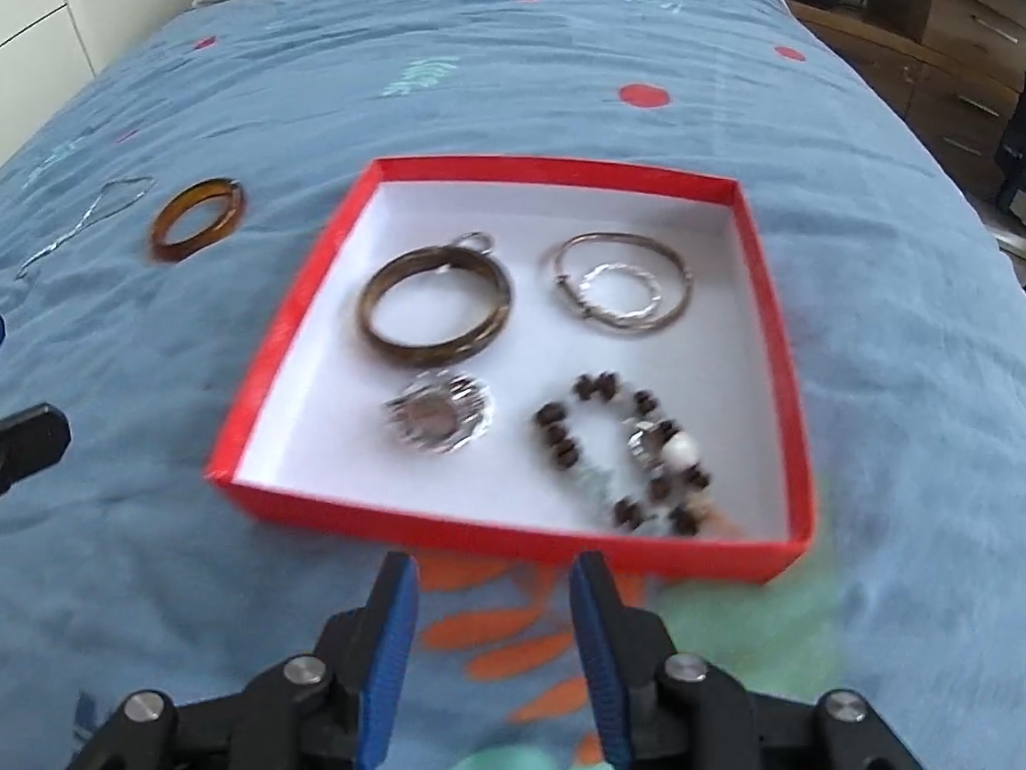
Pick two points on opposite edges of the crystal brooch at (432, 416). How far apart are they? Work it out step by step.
Physical span ≈ 3.9 cm
Endpoints: (401, 440), (479, 382)
Span in pixels = √((479 - 401)² + (440 - 382)²) = 97 px
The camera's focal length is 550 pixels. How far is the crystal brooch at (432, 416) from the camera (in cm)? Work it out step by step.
Distance from the camera = focal length × physical span / span in pixels = 550 × 3.9 / 97 = 22.1 cm
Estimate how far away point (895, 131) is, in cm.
37.9
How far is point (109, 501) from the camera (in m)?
0.215
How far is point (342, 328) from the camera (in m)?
0.257
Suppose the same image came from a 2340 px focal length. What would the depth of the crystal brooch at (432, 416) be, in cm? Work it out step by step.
Distance from the camera = focal length × physical span / span in pixels = 2340 × 3.9 / 97 = 94.1 cm
